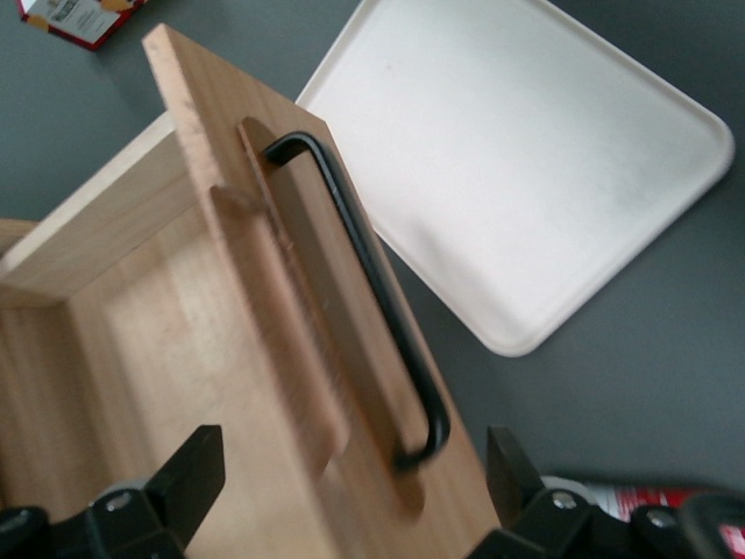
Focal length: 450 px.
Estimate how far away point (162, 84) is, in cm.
19.3
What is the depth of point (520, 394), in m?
0.436
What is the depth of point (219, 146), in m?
0.183
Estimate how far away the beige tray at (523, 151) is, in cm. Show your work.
Actual size ≈ 26.9 cm
Edges: (385, 240), (597, 36)
Size in pixels = √((597 - 385)² + (240 - 36)²) = 294 px
Depth = focal length × actual size / size in pixels = 450 × 26.9 / 294 = 41.2 cm
